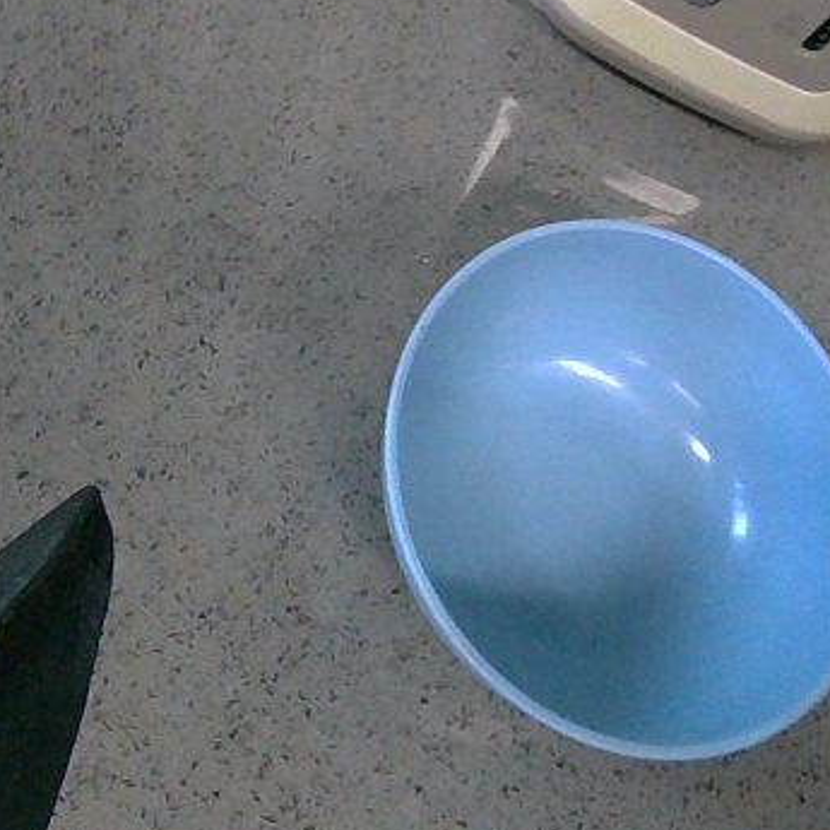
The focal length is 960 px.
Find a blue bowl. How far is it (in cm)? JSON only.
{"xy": [636, 518], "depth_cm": 29.0}
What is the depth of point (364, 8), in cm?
35.1
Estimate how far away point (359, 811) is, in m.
0.239
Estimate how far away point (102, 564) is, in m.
0.097
